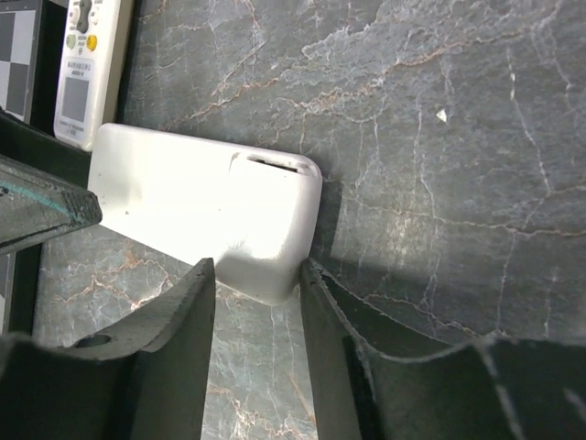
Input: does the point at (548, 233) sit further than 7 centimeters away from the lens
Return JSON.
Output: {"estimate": true}
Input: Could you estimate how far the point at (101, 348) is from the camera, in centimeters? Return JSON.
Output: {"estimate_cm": 6.4}
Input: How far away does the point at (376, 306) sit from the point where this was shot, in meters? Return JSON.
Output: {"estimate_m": 0.139}
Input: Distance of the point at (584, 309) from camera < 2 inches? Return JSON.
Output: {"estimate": false}
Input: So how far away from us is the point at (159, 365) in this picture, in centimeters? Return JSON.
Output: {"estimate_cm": 6.3}
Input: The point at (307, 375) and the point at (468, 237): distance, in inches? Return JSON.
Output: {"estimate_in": 3.2}
